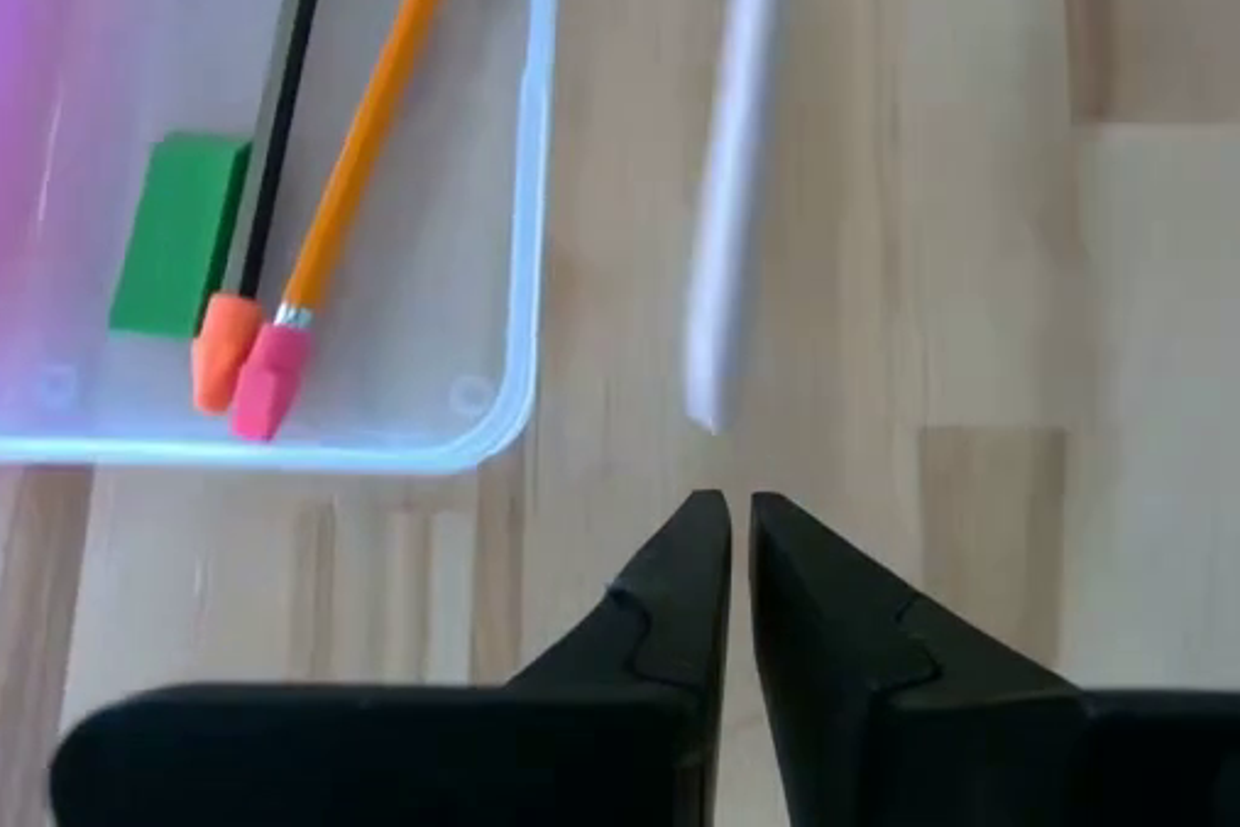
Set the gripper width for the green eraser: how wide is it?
About 2.1 centimeters across.
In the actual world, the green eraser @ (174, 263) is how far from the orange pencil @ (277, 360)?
Around 3.4 centimeters.
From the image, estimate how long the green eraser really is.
4.7 centimeters or so.
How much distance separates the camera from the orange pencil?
Depth: 16.7 centimeters.
